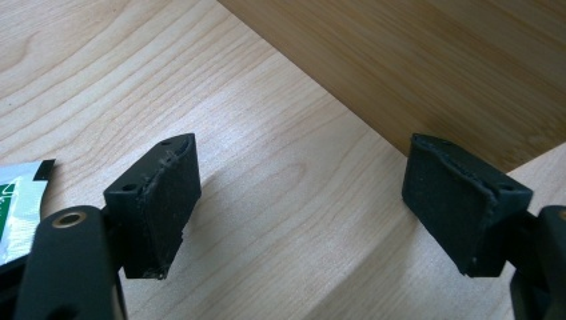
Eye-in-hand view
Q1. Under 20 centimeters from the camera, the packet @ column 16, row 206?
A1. Yes

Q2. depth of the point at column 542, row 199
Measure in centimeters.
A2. 10.4 centimeters

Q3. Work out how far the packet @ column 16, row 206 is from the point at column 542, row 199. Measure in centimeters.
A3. 18.2 centimeters

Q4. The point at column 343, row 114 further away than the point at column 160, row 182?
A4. Yes

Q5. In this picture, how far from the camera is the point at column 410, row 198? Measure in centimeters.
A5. 9.1 centimeters

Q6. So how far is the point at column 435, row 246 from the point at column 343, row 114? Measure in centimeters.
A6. 5.8 centimeters

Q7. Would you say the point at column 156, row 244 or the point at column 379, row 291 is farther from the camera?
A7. The point at column 379, row 291

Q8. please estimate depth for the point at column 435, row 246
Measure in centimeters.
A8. 9.5 centimeters

